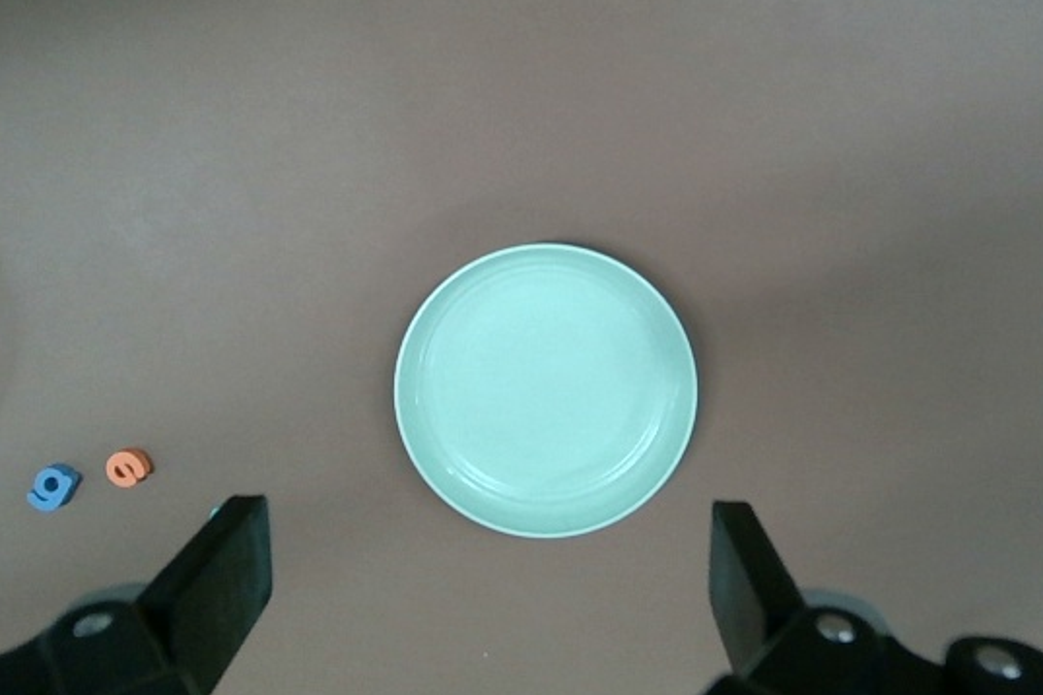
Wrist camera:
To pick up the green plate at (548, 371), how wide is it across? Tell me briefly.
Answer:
199 millimeters, roughly.
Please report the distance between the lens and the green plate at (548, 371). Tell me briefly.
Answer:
511 millimeters, roughly.
